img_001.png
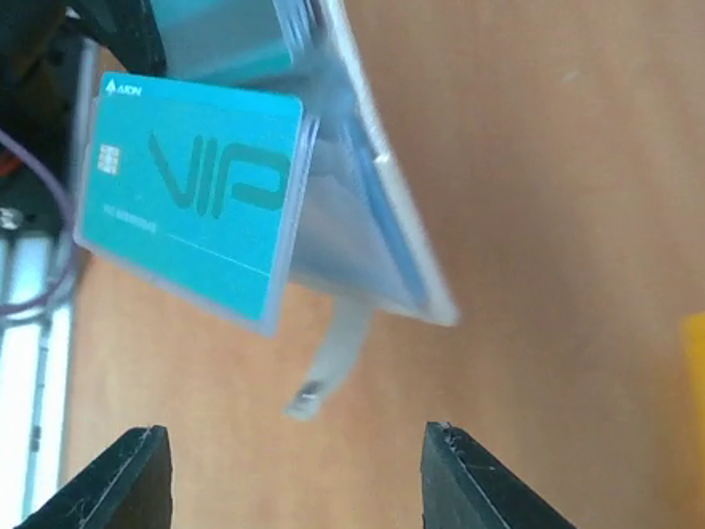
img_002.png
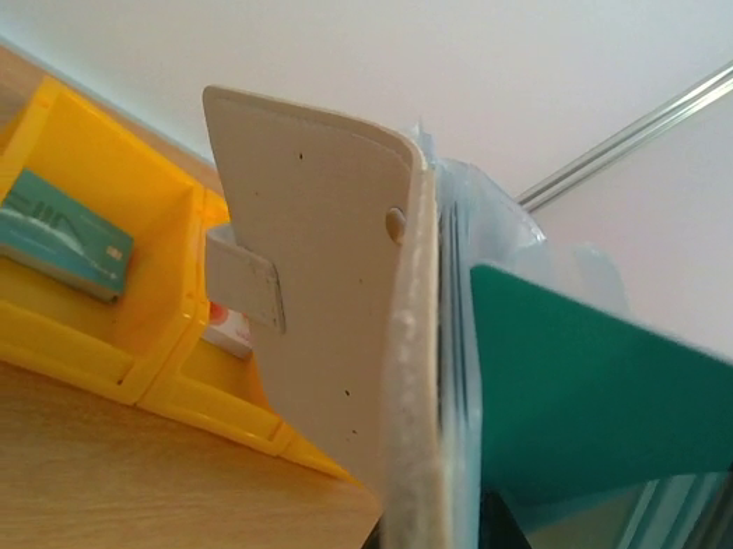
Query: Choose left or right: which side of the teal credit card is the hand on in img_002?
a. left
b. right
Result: b.
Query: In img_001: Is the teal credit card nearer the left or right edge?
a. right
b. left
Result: b.
